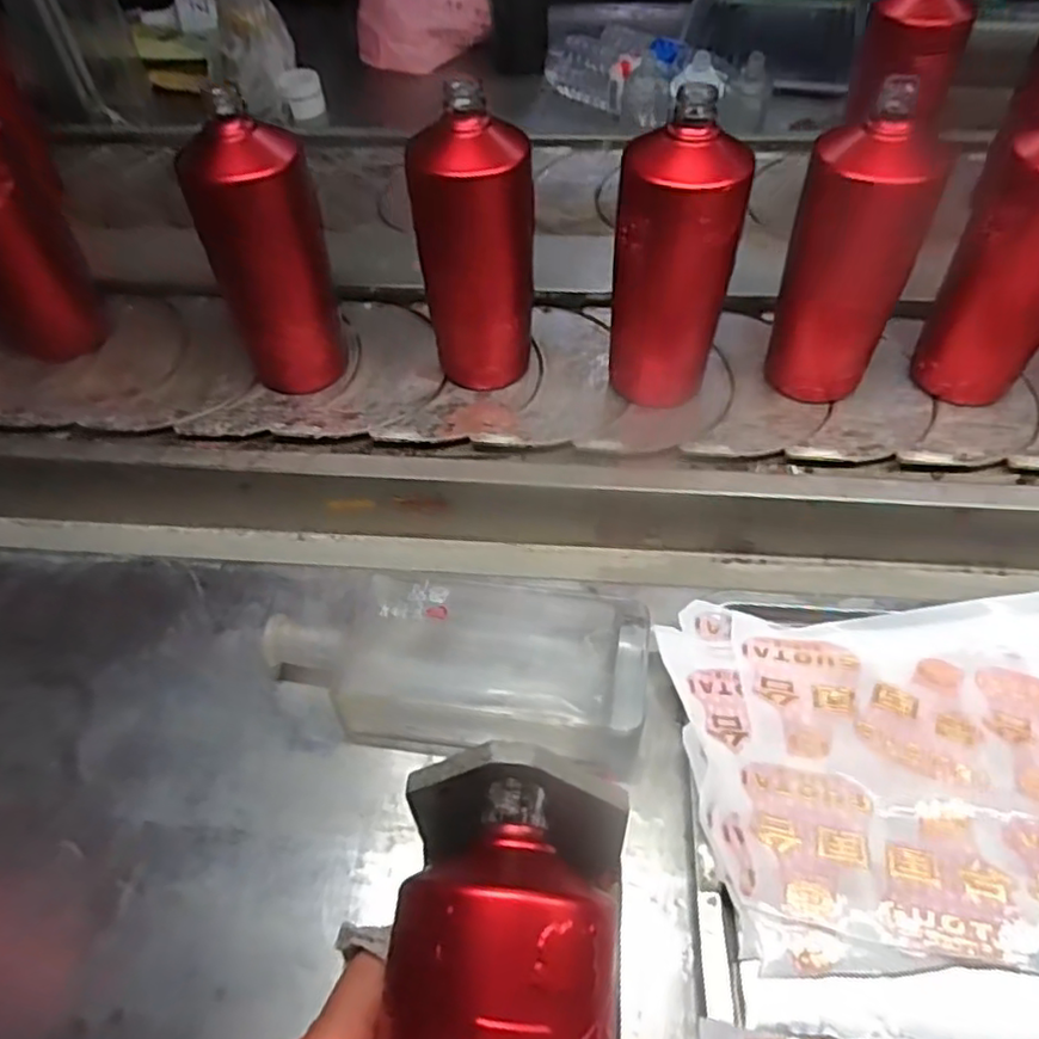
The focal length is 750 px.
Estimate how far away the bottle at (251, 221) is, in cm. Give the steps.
Edge pixels: (213, 87), (315, 392)
True span ≈ 24.1 cm
Span in the image = sqrt((315 - 213)^2 + (392 - 87)^2) = 322 px
Depth = focal length * true span / span in the image = 750 * 24.1 / 322 = 56.1 cm
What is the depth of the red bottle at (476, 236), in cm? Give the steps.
Edge pixels: (460, 79), (486, 392)
True span ≈ 23.5 cm
Span in the image = sqrt((486 - 460)^2 + (392 - 79)^2) = 314 px
Depth = focal length * true span / span in the image = 750 * 23.5 / 314 = 56.1 cm
